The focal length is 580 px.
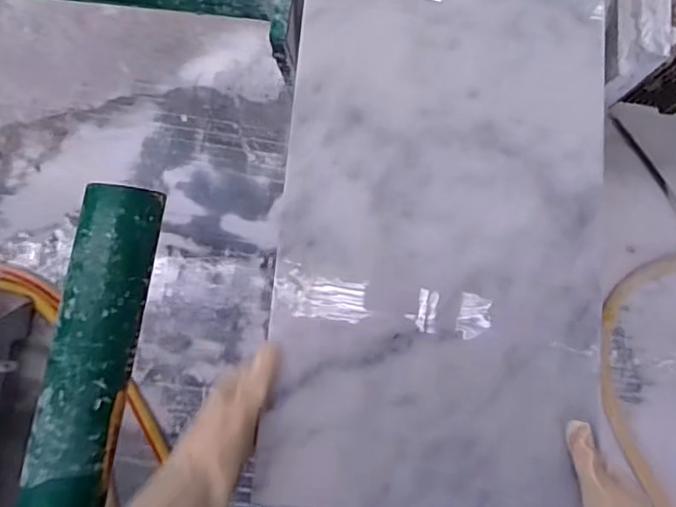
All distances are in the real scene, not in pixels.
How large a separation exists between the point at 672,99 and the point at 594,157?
0.279 metres

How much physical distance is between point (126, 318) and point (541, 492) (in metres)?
0.444

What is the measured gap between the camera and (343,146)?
0.551 m

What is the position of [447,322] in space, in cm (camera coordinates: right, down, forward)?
(10.0, 6.1, 52.9)

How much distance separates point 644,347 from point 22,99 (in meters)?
1.444

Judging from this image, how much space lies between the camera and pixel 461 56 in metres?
0.540

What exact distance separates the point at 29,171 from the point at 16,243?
155mm

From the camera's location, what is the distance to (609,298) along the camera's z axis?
123.3 cm

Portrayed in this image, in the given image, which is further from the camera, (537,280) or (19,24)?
(19,24)

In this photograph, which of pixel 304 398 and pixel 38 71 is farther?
pixel 38 71

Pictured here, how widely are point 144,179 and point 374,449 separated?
92.3cm

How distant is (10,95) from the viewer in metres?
1.266

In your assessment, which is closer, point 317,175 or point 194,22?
point 317,175

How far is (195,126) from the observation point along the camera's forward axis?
128.2 centimetres

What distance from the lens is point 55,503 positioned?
62.2 centimetres

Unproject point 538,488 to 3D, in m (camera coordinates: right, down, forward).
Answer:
(0.175, 0.201, 0.515)

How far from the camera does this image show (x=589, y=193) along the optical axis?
52.4 centimetres

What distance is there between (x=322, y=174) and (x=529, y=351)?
0.817 feet

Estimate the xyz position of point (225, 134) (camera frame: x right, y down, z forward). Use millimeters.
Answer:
(-247, -266, 1279)

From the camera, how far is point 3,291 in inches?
48.11

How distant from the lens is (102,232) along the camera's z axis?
0.637 m
